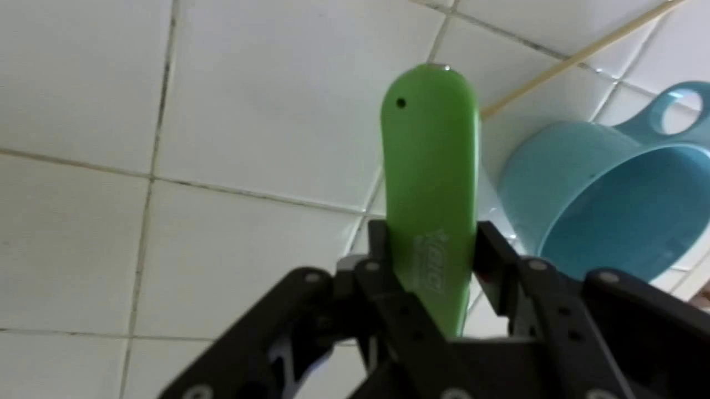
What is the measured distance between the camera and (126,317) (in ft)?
0.78

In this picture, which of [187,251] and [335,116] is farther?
[187,251]

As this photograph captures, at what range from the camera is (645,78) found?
231 millimetres

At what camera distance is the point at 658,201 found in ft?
0.72

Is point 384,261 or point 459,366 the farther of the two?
point 384,261

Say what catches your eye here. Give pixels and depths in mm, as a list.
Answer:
- lighter (430,160): 140 mm

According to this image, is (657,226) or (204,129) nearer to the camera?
(204,129)

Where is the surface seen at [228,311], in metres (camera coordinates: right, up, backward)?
(-0.080, -0.069, -0.254)

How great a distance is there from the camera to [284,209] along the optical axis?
0.22m

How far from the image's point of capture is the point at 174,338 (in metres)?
0.26

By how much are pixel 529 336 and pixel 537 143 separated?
15.3 centimetres

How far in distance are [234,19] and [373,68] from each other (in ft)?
0.21

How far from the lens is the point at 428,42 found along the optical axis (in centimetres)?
19.1

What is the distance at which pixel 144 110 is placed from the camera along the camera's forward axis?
17.8 cm

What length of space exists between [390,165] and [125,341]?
209 millimetres

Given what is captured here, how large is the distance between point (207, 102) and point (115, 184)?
61 mm

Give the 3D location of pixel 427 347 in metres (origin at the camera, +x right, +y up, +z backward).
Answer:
(0.015, -0.030, -0.084)

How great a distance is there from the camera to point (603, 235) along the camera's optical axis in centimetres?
24.8
